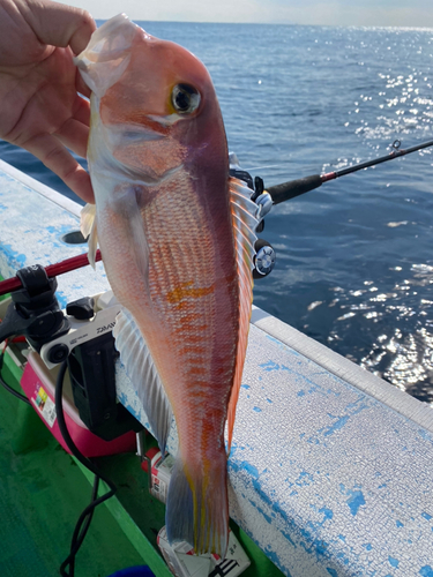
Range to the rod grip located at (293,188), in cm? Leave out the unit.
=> 79.0
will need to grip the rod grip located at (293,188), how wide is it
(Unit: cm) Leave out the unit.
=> 2.1
